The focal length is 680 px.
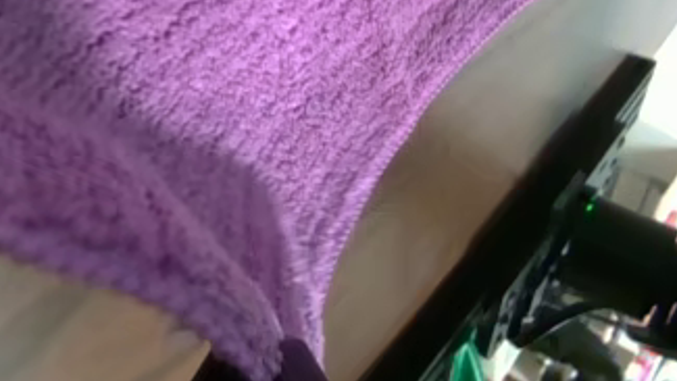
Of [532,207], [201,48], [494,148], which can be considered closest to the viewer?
[201,48]

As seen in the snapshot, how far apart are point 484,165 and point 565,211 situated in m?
0.103

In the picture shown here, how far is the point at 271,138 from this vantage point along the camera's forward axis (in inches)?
6.45

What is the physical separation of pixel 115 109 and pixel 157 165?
0.052 feet

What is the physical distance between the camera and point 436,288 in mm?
376

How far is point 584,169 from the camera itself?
45.9 cm

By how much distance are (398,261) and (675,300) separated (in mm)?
200

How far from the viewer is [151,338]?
17.2 centimetres

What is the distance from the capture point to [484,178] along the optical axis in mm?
367

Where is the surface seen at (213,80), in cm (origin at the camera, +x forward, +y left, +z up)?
(13.8, 2.6, 2.3)

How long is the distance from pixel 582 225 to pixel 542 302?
0.054m

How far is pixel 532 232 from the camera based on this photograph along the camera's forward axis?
0.419 meters

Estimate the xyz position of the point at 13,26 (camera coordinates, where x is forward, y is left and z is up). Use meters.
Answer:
(0.094, 0.048, 0.024)

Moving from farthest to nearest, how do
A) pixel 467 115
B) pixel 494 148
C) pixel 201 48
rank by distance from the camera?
pixel 494 148, pixel 467 115, pixel 201 48

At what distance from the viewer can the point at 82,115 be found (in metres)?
0.110

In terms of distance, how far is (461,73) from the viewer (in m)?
0.276

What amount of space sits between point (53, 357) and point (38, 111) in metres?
0.065

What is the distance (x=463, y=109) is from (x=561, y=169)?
0.611ft

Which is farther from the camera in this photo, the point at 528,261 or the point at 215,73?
the point at 528,261

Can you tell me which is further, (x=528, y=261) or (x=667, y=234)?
(x=667, y=234)

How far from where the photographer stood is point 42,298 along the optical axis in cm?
13.3

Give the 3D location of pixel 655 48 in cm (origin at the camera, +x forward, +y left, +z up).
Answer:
(68.6, -30.4, 13.9)

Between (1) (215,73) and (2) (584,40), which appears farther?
(2) (584,40)
